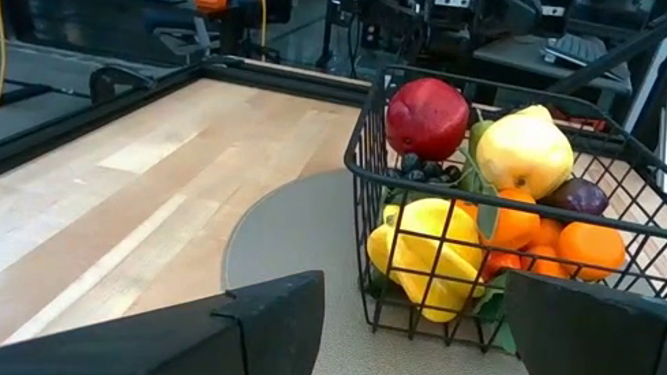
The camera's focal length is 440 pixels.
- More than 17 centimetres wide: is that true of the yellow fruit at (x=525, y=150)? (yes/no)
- No
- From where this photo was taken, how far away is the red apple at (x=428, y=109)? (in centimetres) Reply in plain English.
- The red apple at (x=428, y=109) appears at a camera distance of 43.8 centimetres.
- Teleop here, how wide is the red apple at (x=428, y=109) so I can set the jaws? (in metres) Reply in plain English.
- Width-wise, the red apple at (x=428, y=109) comes in at 0.080 metres.
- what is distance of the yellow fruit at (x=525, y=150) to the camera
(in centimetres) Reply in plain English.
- The distance from the camera to the yellow fruit at (x=525, y=150) is 35.1 centimetres.
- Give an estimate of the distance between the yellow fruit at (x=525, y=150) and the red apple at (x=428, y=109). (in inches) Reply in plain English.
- distance from the yellow fruit at (x=525, y=150) to the red apple at (x=428, y=109) is roughly 4.8 inches
